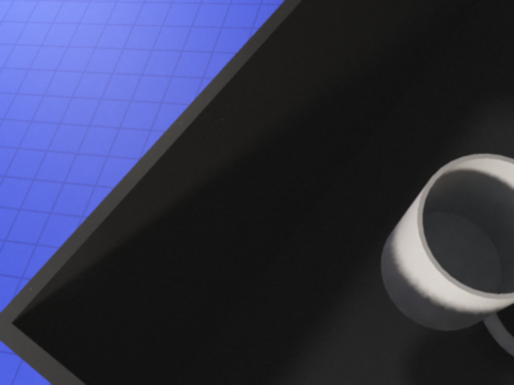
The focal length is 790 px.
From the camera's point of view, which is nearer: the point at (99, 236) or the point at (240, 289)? point at (99, 236)
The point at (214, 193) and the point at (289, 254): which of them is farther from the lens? point at (289, 254)
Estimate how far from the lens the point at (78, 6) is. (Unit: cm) 96.8
